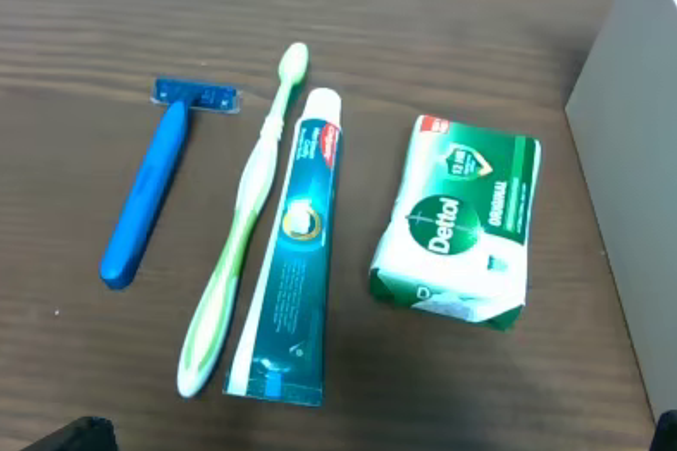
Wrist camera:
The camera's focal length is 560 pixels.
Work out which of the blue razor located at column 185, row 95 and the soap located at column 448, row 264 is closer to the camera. The soap
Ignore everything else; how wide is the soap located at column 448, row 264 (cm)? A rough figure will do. 5 centimetres
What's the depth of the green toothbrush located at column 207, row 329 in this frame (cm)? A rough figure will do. 20 centimetres
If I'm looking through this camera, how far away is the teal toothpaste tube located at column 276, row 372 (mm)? 197 millimetres
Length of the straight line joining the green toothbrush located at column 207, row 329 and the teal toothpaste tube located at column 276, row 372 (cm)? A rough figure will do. 3 centimetres
